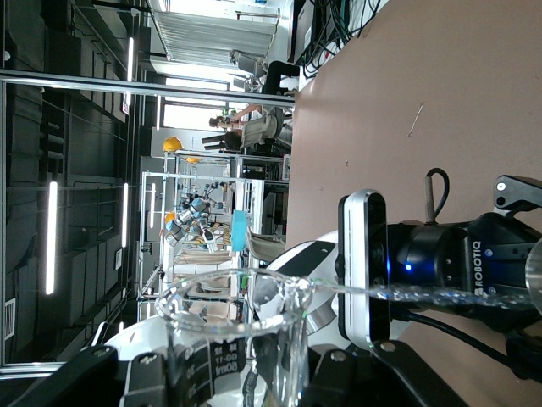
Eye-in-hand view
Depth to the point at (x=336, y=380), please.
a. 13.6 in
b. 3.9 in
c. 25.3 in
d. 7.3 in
b
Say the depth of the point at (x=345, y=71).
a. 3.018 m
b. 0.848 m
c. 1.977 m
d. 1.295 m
b
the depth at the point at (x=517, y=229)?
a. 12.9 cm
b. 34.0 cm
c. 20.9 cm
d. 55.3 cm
c
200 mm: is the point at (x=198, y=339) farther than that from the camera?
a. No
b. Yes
a
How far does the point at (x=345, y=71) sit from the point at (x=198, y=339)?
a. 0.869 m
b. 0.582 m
a
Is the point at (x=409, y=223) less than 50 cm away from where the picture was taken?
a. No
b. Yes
b
